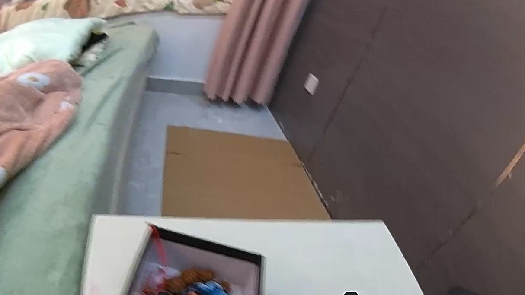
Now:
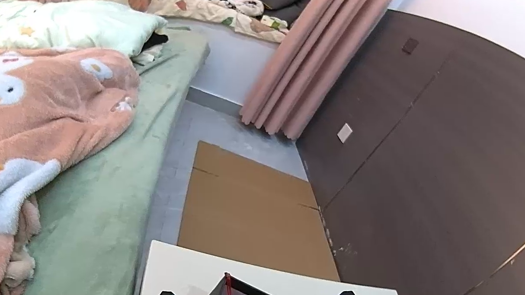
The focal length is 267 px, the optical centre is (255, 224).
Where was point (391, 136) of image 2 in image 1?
[357, 75]
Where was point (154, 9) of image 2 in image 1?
[95, 14]
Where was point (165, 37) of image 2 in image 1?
[103, 35]
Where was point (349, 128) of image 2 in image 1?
[315, 78]
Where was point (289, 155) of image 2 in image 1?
[263, 119]
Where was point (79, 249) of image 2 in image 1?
[30, 241]
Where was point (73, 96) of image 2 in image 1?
[16, 111]
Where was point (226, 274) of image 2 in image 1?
[150, 225]
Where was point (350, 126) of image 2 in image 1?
[315, 76]
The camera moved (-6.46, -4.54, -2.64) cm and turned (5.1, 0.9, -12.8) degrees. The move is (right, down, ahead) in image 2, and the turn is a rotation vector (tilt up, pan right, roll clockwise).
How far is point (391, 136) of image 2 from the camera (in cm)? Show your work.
Match in image 1: (357, 75)
Lens distortion: too large to triangulate
Estimated depth: about 98.3 cm
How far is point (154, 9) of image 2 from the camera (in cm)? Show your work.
Match in image 1: (95, 14)
Lens distortion: too large to triangulate
Estimated depth: about 102.5 cm
